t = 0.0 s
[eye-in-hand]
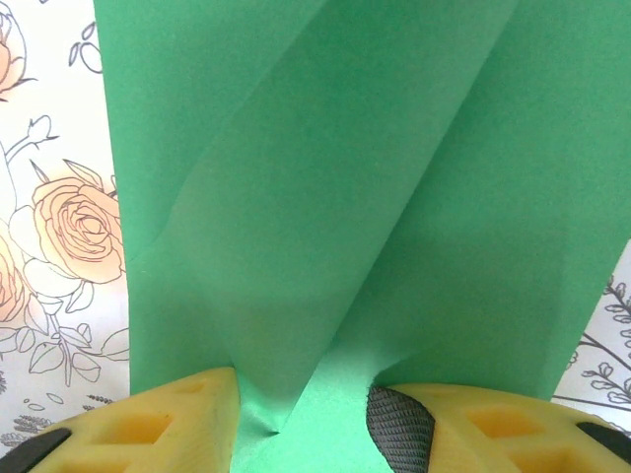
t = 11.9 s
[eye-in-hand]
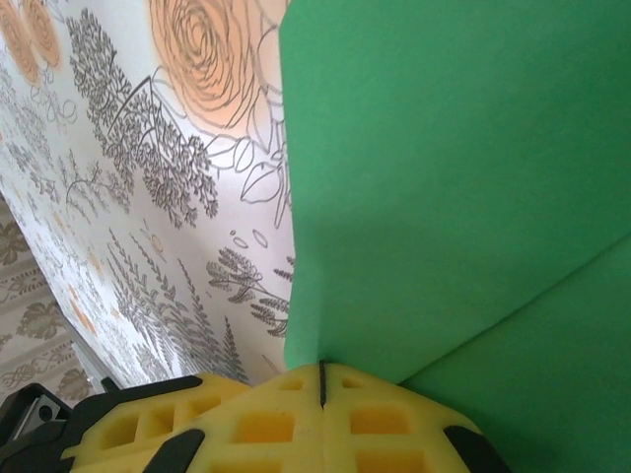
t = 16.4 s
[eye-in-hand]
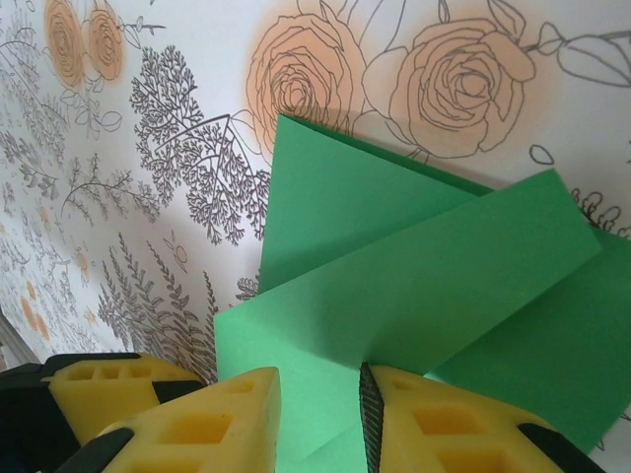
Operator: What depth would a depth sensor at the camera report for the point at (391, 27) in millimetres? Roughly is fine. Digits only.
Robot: 80
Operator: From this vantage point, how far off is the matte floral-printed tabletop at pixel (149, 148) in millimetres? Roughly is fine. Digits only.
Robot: 154
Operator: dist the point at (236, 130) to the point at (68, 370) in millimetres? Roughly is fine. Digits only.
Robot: 136
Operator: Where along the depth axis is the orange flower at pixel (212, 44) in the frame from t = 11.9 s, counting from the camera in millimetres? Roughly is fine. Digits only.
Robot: 78
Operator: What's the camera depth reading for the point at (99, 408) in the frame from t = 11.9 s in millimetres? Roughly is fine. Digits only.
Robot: 118
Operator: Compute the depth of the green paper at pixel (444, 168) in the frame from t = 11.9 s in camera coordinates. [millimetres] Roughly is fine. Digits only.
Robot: 52
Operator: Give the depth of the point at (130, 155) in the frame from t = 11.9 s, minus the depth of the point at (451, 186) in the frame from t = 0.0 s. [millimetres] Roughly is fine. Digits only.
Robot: 68
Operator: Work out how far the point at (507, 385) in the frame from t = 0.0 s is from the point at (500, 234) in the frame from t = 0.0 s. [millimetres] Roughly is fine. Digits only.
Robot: 33
